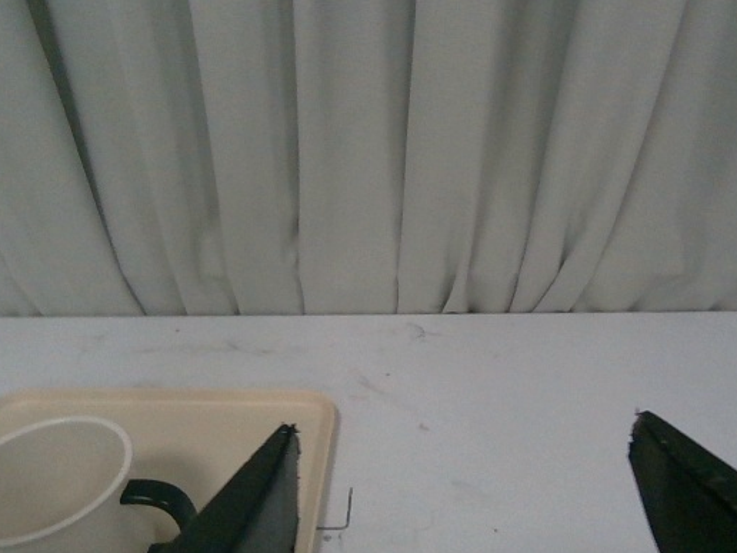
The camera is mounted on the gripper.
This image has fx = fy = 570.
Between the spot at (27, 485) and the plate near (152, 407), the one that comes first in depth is the spot at (27, 485).
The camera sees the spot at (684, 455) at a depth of 81 millimetres.
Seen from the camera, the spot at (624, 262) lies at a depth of 582 millimetres.
